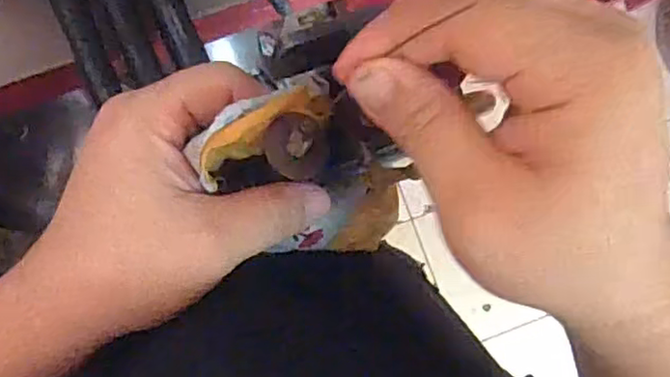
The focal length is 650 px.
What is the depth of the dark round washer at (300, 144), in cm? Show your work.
Endpoints: (295, 113), (295, 182)
Real span ~ 2.8 cm
Span in the image = 182 - 113 = 69 px
Depth = focal length * real span / span in the image = 650 * 2.8 / 69 = 26.4 cm
